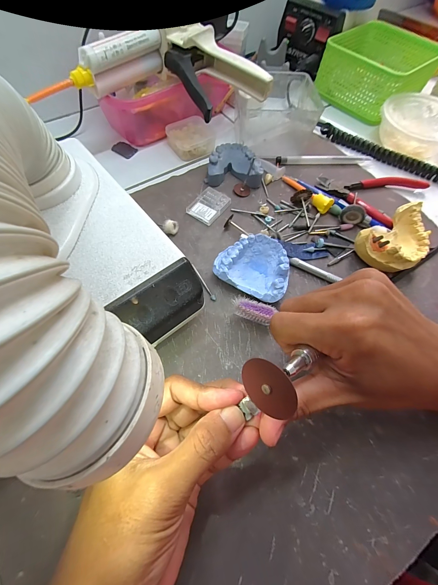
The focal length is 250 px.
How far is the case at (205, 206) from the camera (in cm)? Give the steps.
Opposite edges: (221, 192), (196, 219)
Physical span ≈ 4.3 cm
Apparent span = √((221 - 196)² + (219 - 192)²) = 37 px
Depth = focal length × physical span / apparent span = 250 × 4.3 / 37 = 29.1 cm
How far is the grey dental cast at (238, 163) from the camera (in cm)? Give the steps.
Opposite edges: (207, 170), (263, 170)
Physical span ≈ 7.0 cm
Apparent span = 263 - 207 = 56 px
Depth = focal length × physical span / apparent span = 250 × 7.0 / 56 = 31.2 cm
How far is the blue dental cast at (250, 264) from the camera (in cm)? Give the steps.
Opposite edges: (218, 253), (287, 288)
Physical span ≈ 7.5 cm
Apparent span = √((287 - 218)² + (288 - 253)²) = 77 px
Depth = focal length × physical span / apparent span = 250 × 7.5 / 77 = 24.4 cm
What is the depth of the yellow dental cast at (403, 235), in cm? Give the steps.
Opposite edges: (354, 248), (422, 206)
Physical span ≈ 8.1 cm
Apparent span = √((422 - 354)² + (248 - 206)²) = 80 px
Depth = focal length × physical span / apparent span = 250 × 8.1 / 80 = 25.3 cm
